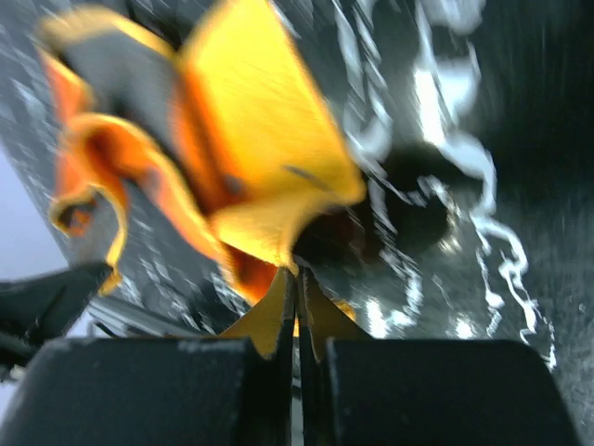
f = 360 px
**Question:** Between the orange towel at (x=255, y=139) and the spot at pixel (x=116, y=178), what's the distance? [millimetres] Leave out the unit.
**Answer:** 174

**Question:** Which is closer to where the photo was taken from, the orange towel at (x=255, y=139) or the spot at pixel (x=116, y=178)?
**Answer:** orange towel at (x=255, y=139)

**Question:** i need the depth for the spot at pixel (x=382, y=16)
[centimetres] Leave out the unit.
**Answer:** 14.2

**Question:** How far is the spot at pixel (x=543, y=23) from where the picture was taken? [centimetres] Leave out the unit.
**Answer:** 11.4

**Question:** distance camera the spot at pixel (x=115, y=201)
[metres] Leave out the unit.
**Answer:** 0.326

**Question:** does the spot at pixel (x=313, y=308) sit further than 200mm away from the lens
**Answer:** no

